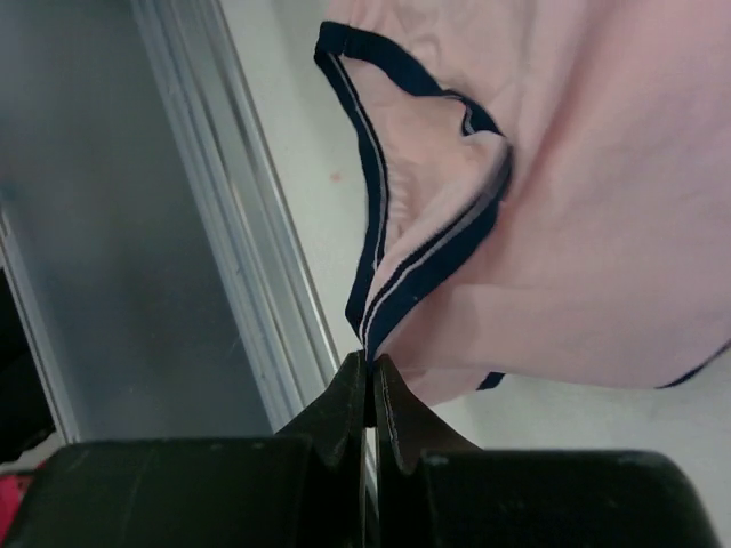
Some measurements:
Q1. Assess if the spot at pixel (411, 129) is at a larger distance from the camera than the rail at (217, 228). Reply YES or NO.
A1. NO

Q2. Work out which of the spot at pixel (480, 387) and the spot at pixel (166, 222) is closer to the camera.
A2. The spot at pixel (480, 387)

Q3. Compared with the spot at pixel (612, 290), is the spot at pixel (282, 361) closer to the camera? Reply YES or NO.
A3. NO

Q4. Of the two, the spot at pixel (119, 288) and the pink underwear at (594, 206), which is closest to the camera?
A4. The pink underwear at (594, 206)

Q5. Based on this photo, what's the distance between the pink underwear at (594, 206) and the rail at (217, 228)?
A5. Around 27.4 cm

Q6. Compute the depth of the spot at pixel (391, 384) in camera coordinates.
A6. Around 11.8 cm

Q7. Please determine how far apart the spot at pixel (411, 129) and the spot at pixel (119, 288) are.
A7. Around 37.8 cm

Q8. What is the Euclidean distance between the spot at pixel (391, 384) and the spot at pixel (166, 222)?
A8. Around 33.8 cm

